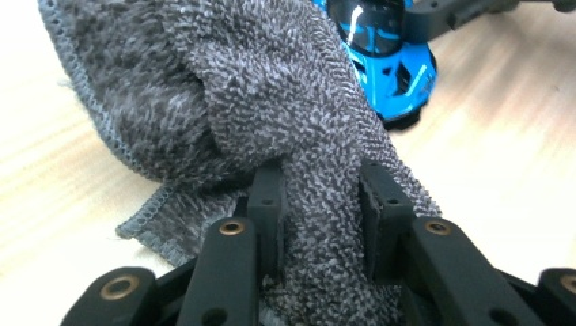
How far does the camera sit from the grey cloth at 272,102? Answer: 8.1 cm
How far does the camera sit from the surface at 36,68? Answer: 13.5 cm
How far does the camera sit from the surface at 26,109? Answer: 12.6 cm
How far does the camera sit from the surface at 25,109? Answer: 12.6 cm
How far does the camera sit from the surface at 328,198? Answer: 7.9 cm
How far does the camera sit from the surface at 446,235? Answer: 6.4 cm
